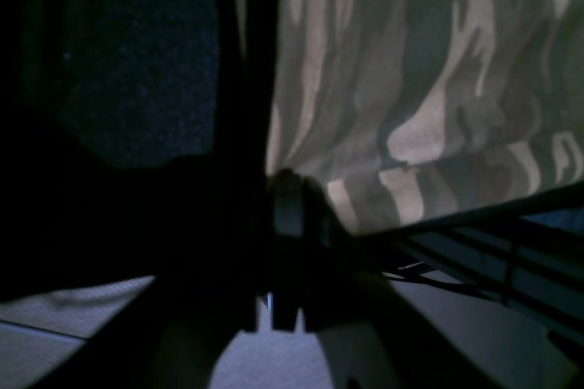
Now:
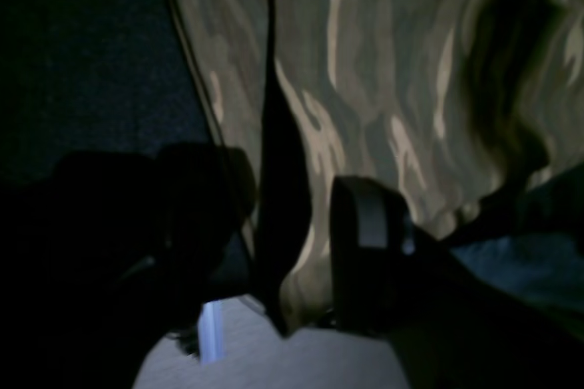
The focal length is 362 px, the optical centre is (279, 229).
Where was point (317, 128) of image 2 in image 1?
moved
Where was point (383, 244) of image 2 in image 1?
on the gripper
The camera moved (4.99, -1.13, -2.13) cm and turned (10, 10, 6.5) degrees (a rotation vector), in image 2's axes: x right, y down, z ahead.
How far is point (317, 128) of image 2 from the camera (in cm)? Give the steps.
In image 1: it moved, so can't triangulate
Estimated depth ≈ 15.5 cm
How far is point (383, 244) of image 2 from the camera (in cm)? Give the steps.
In image 1: it moves with the camera, so can't triangulate
Estimated depth ≈ 7.9 cm
